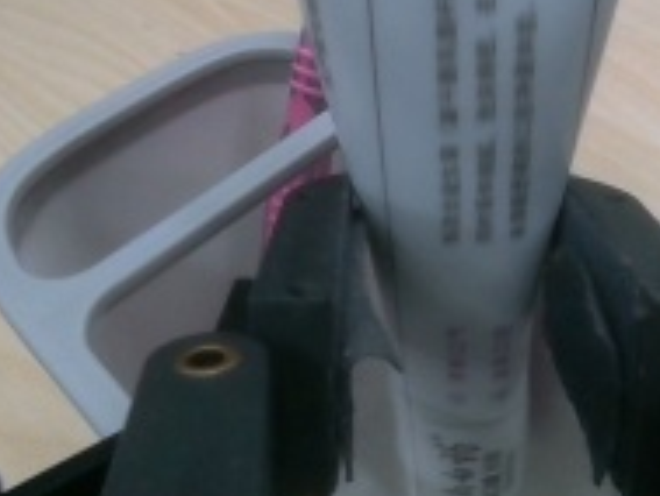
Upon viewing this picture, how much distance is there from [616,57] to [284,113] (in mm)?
212

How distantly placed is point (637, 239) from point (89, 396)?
0.068 meters

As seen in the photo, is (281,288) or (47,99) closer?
(281,288)

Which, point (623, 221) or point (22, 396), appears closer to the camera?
point (623, 221)

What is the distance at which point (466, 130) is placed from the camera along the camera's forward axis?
7.6 cm

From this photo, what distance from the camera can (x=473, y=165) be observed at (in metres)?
0.079

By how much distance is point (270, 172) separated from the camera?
130 millimetres

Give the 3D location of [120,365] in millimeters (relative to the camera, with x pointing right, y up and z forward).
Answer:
(-31, -17, 118)

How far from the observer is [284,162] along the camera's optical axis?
5.26 inches

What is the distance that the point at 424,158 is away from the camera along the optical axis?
8.0 centimetres

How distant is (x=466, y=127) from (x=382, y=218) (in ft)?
0.058

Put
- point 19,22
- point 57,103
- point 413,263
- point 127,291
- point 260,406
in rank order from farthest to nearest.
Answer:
point 19,22 → point 57,103 → point 127,291 → point 413,263 → point 260,406

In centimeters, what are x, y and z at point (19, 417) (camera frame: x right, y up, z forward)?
(-9.1, -5.0, 23.6)

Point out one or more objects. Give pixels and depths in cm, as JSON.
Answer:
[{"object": "white tube", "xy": [466, 117], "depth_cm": 7.5}, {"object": "pale grey two-compartment holder", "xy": [57, 291], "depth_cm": 11.8}]

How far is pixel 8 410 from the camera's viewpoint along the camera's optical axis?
0.781 ft

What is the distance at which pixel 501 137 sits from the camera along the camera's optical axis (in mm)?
76

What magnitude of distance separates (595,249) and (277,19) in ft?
0.980

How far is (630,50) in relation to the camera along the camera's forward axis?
0.317 m
